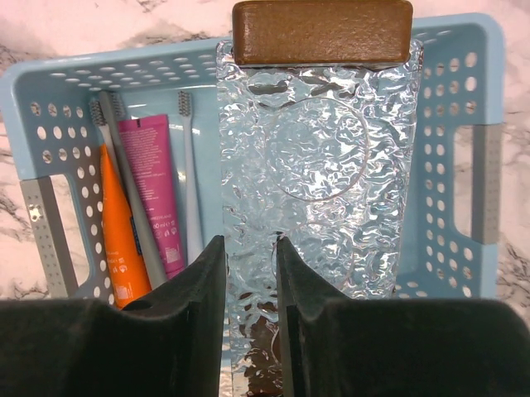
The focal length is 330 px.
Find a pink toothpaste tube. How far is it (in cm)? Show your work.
Pixel: (144, 136)
Edge pixels: (142, 118), (163, 264)
Size in pixels = √((163 - 142)² + (264 - 118)²) = 148 px
Actual size ≈ 11.9 cm
Depth = focal length × actual size / size in pixels = 330 × 11.9 / 148 = 26.5 cm
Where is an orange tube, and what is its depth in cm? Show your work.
Pixel: (129, 279)
Edge pixels: (103, 228), (133, 222)
Size in pixels = √((133 - 103)² + (228 - 222)²) = 31 px
Actual size ≈ 2.2 cm
Depth = focal length × actual size / size in pixels = 330 × 2.2 / 31 = 23.4 cm
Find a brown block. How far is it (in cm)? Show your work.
Pixel: (277, 32)
Edge pixels: (233, 33), (410, 33)
Size in pixels = 410 - 233 = 177 px
Actual size ≈ 5.7 cm
Depth = focal length × actual size / size in pixels = 330 × 5.7 / 177 = 10.6 cm
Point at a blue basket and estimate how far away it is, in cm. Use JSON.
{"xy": [46, 94], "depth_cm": 19.6}
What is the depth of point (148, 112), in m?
0.263
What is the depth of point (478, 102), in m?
0.208
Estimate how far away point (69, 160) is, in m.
0.220
